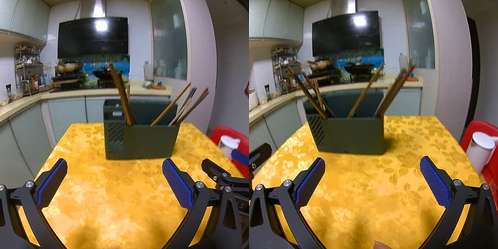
I want to know how far the dark green boxy plastic holder seen at <150, 142> is from the glossy yellow tablecloth seen at <114, 201>. Report lengths in centimeters. Leave out the unit.
18.0
camera to the dark green boxy plastic holder seen at <150, 142> distance pls
Report lengths in centimeters. Leave out the unit.
31.7
Roughly how far is point <47, 98> from point <106, 55> in the actual scene (centimeters)? Leave out the unit.
88.0
